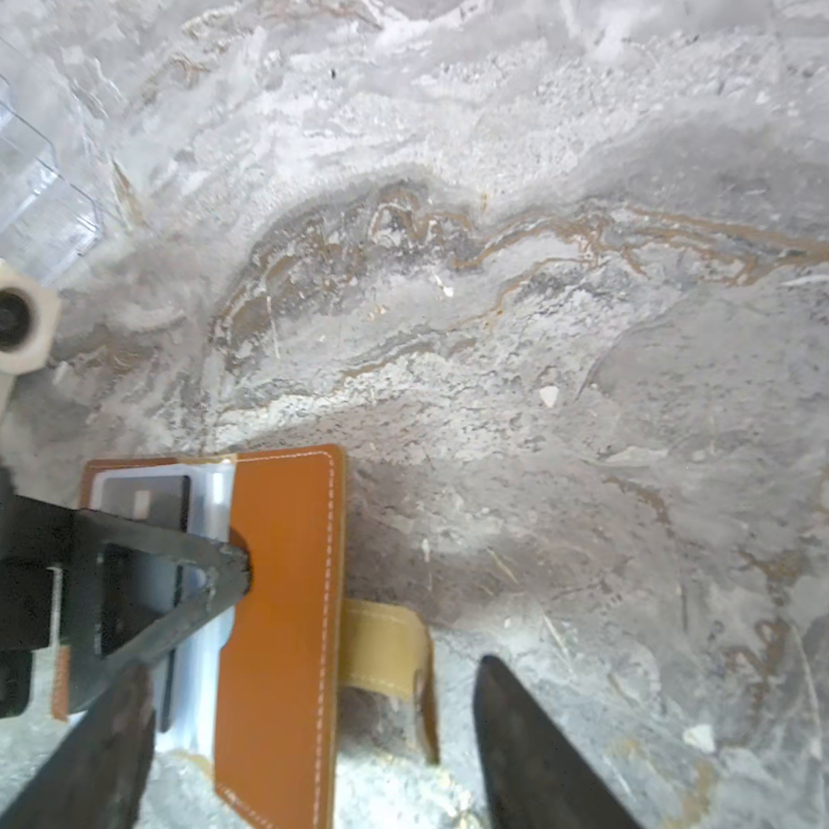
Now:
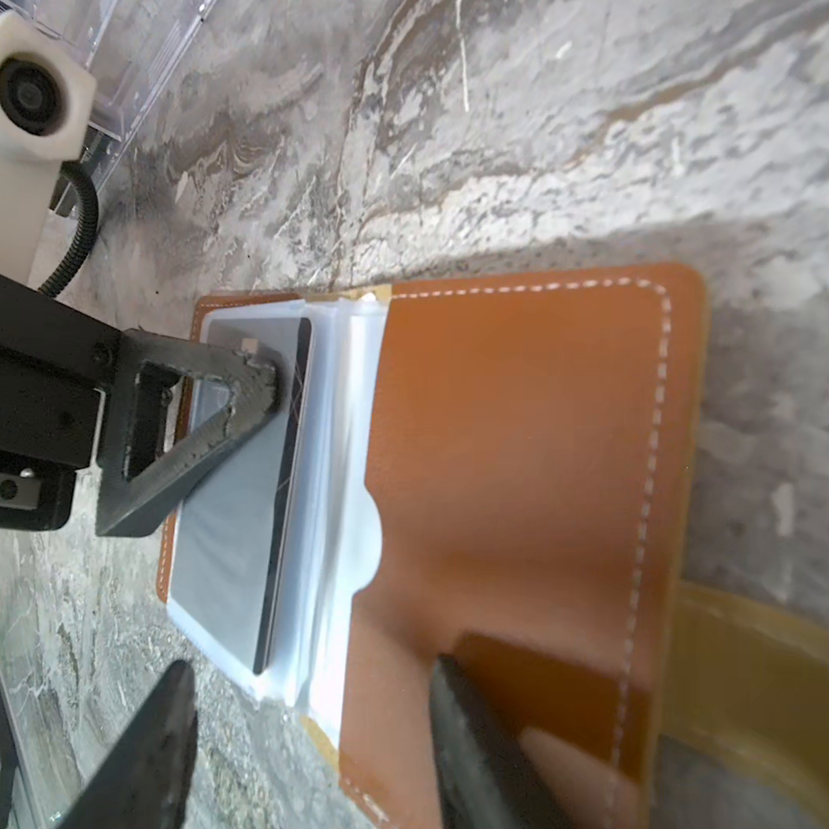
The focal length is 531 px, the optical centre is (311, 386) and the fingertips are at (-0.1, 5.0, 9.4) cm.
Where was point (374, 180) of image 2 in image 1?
[225, 388]
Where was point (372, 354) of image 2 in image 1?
[227, 495]
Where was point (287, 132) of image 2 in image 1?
[159, 348]
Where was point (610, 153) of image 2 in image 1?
[347, 391]
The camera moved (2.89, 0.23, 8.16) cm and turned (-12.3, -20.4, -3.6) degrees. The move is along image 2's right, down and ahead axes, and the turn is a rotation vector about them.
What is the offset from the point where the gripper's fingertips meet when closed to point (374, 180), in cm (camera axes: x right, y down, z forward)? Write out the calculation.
Same point in image 1: (225, 388)
Lens distortion: small, but non-square pixels can throw off triangulation
Depth by eye: about 13.5 cm
Right of the camera: about 1.6 cm
Down from the camera: about -4.9 cm
From the fingertips = (right, down, depth) - fingertips = (1.6, -4.9, 13.5) - (-0.1, 5.0, 9.4) = (1.7, -9.9, 4.1) cm
Between the fingers? no
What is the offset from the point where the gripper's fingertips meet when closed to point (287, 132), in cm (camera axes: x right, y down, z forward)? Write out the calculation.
Same point in image 1: (159, 348)
Lens distortion: small, but non-square pixels can throw off triangulation
Depth by eye: about 16.6 cm
Right of the camera: about -0.7 cm
Down from the camera: about -7.5 cm
From the fingertips = (right, down, depth) - fingertips = (-0.7, -7.5, 16.6) - (-0.1, 5.0, 9.4) = (-0.6, -12.5, 7.2) cm
Between the fingers? no
